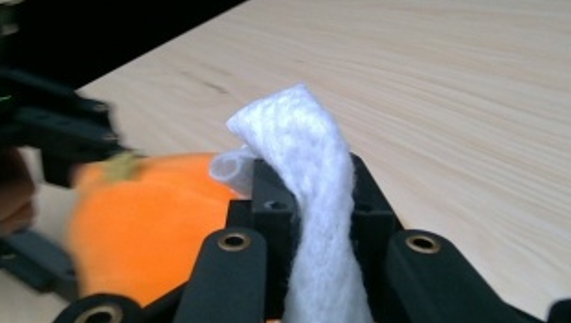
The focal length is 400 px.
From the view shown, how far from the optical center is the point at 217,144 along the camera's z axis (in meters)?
0.33

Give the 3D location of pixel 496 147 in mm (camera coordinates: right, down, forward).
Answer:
(136, -9, 264)

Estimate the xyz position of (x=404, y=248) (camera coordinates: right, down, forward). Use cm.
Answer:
(2.0, 1.4, 6.8)

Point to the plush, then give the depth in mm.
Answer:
(142,222), 118 mm

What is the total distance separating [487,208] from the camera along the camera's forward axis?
0.755 feet

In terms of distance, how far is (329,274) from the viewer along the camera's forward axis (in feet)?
0.24

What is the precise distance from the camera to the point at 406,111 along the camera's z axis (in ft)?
1.02

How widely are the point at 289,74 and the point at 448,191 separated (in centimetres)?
20.9

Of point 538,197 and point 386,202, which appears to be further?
point 538,197

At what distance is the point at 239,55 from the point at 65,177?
28.8 centimetres

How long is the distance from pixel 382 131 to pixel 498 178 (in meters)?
0.09

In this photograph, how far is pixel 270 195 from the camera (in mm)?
81

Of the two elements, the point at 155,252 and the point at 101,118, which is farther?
the point at 101,118

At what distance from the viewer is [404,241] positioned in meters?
0.07

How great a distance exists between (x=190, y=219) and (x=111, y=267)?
0.03m

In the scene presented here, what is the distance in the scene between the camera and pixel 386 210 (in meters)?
0.08

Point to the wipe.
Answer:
[307, 156]

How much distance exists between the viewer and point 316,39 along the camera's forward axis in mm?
447

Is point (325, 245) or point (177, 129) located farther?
point (177, 129)
